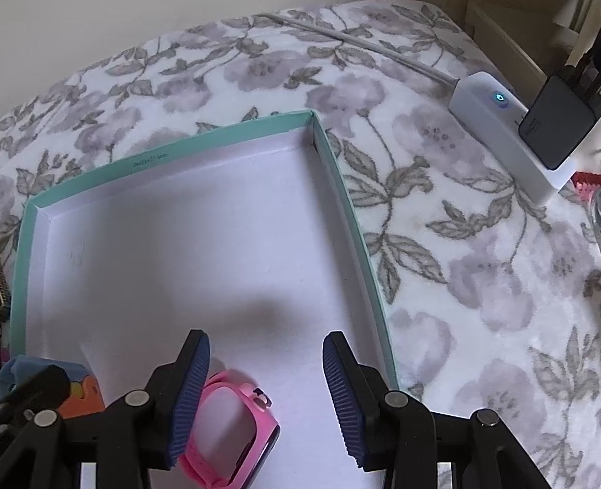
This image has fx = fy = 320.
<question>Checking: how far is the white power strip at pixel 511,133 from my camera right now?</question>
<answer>Approximately 19.0cm.</answer>
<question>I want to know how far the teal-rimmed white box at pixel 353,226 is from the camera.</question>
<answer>It's 16.7cm away.</answer>
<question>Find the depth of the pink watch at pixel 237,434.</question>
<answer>Looks like 14.7cm.</answer>
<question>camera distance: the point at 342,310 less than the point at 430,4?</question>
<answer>Yes.</answer>
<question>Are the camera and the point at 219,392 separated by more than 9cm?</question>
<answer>Yes.</answer>
